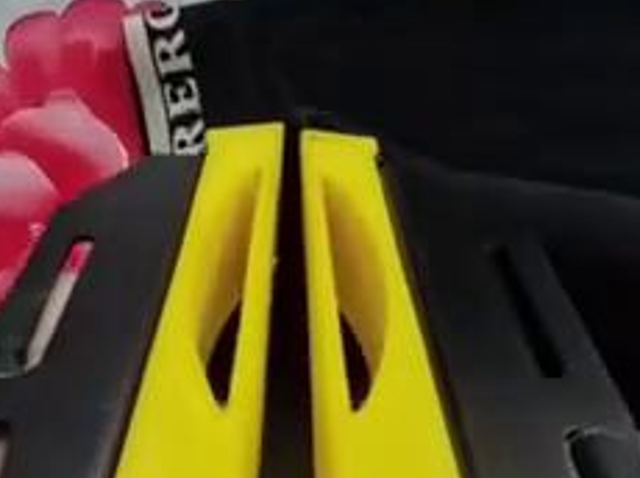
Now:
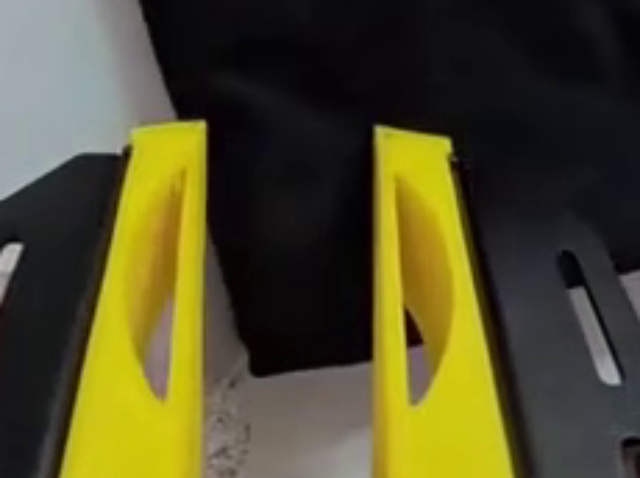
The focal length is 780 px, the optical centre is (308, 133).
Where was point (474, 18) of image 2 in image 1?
out of view
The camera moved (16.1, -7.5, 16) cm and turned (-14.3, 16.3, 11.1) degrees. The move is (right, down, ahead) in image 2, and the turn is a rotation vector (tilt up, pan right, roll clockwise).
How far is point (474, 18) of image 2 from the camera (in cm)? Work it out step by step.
In image 1: out of view, so can't triangulate
Estimated depth: about 20.4 cm
